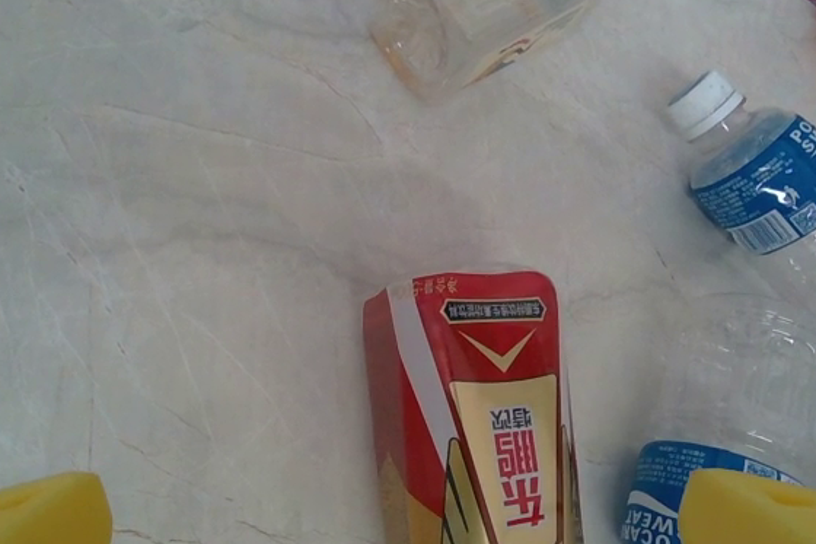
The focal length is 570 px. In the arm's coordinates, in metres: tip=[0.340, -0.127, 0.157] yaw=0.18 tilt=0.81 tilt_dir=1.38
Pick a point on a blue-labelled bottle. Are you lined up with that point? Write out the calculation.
Blue-labelled bottle: at (771, 181)
Where the gripper would land if it went straight down: (264, 475)
Offset right in the picture ≈ 0.222 m
Offset up in the picture ≈ 0.131 m
Picture right, in the arm's axes = (cos(yaw), sin(yaw)) = (cos(0.18), sin(0.18)) = (0.984, 0.179)
Picture up, in the arm's axes = (-sin(yaw), cos(yaw)) = (-0.179, 0.984)
Move = offset right × picture right + offset up × picture up = 0.222 × (0.984, 0.179) + 0.131 × (-0.179, 0.984) = (0.195, 0.169) m
Target = tip + move = (0.340, -0.127) + (0.195, 0.169) = (0.535, 0.042) m
Distance to move = √(0.195² + 0.169²) = 0.258 m
Lined up (within 0.02 m)? 0.258 ≥ 0.02, so no
